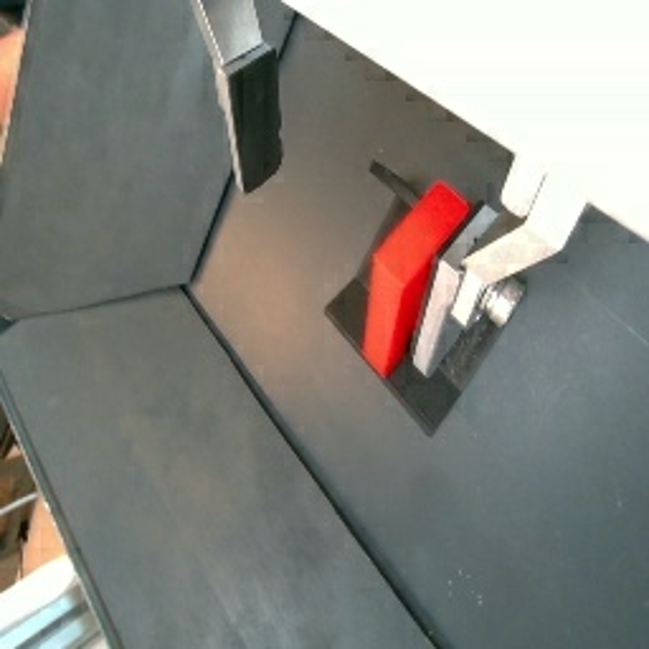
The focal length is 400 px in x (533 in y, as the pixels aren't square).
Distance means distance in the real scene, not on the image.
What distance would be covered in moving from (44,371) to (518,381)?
0.48 metres

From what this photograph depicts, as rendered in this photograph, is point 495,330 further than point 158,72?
No

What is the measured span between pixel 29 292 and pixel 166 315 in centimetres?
15.5

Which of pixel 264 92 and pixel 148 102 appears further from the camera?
pixel 148 102

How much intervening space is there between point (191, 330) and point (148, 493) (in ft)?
0.46

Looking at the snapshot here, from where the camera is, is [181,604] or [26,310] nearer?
[181,604]

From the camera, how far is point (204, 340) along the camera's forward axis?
1.492 ft

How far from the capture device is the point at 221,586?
0.36 meters

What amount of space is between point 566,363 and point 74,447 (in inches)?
17.99

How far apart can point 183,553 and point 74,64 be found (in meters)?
0.36

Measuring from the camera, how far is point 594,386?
281 mm

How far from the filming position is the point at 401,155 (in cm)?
34.2

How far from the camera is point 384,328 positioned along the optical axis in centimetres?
26.4

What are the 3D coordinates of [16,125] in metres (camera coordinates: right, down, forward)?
(-0.295, -0.147, 0.385)

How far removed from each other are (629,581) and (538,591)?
6.0 cm

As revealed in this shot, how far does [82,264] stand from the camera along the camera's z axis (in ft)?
1.47

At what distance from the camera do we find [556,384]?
29.3 cm

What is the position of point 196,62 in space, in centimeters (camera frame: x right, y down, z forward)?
(-11.8, -19.3, 38.5)

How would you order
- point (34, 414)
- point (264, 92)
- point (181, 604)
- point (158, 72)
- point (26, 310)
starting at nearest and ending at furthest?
point (264, 92), point (181, 604), point (158, 72), point (34, 414), point (26, 310)

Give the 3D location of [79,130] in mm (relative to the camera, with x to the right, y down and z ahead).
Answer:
(-240, -147, 395)

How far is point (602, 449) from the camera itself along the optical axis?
11.07 inches

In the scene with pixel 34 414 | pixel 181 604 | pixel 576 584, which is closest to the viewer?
pixel 576 584

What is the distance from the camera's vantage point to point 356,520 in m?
0.39
